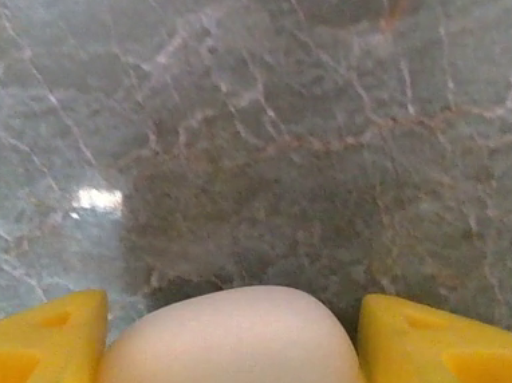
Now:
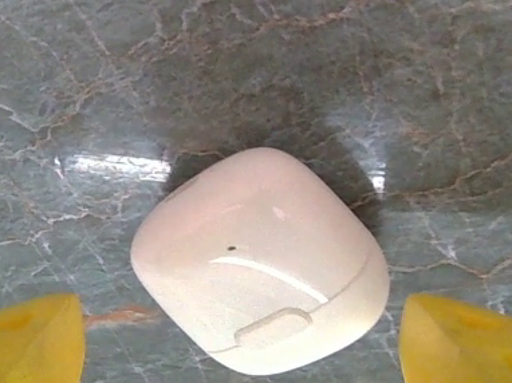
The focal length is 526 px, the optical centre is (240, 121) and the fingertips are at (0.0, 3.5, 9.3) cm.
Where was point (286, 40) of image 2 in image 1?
[296, 164]
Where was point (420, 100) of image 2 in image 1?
[449, 239]
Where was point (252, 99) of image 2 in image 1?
[255, 224]
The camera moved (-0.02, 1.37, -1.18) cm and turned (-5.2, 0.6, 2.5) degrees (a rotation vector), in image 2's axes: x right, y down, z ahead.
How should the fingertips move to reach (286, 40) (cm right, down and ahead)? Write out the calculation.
Match in image 1: (296, 164)
Lens distortion: small
With the camera's turn undone = (296, 164) rotated by (5.2, -0.6, -2.5) degrees = (291, 114)
Shift in y = 114 - 40 = 74 px
Pixels from centre = 114 - 121 = -7 px
Depth = (focal length * move down - pixels from centre * move ahead) / shift = (526 * 1.37 - (-7) * (-1.18)) / 74 = (720.62 - 8.26) / 74 = 712.36 / 74 = 9.6 cm
Right of the camera = (x - centre x) * depth / focal length = (286 - 240) * 9.6 / 526 = 0.8 cm
Down from the camera = (y - centre y) * depth / focal length = (40 - 121) * 9.6 / 526 = -1.5 cm
Offset = (right, down, depth) - fingertips = (0.8, -1.5, 9.6) - (0.0, 3.5, 9.3) = (0.8, -5.0, 0.3) cm
If I closed now, would that point be between the fingertips? no
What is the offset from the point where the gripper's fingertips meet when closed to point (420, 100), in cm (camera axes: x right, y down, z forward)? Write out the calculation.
Match in image 1: (449, 239)
Lens distortion: small
With the camera's turn undone = (449, 239) rotated by (5.2, -0.6, -2.5) degrees = (443, 180)
Shift in y = 180 - 100 = 80 px
Pixels from centre = 180 - 121 = 59 px
Depth = (focal length * move down - pixels from centre * move ahead) / shift = (526 * 1.37 - 59 * (-1.18)) / 80 = (720.62 - (-69.62)) / 80 = 790.24 / 80 = 9.9 cm
Right of the camera = (x - centre x) * depth / focal length = (420 - 240) * 9.9 / 526 = 3.4 cm
Down from the camera = (y - centre y) * depth / focal length = (100 - 121) * 9.9 / 526 = -0.4 cm
Offset = (right, down, depth) - fingertips = (3.4, -0.4, 9.9) - (0.0, 3.5, 9.3) = (3.4, -3.9, 0.6) cm
If I closed now, would that point be between the fingertips? no
